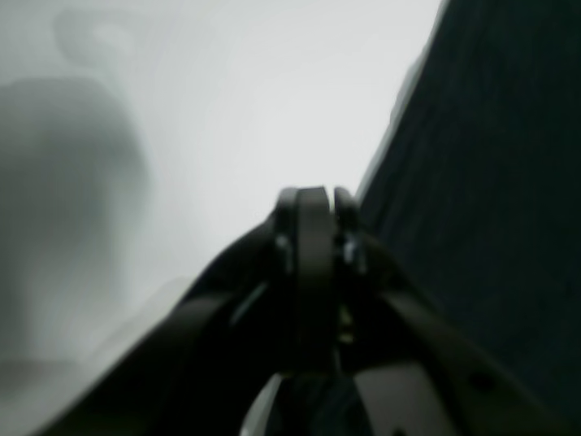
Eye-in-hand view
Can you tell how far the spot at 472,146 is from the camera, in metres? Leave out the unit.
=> 0.233
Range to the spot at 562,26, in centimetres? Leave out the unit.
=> 24.4
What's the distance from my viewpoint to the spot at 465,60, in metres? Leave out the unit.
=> 0.242
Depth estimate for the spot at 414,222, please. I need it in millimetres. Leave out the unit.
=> 227
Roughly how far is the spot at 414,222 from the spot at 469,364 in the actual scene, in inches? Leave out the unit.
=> 6.6
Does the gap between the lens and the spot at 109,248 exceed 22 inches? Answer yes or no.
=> No.
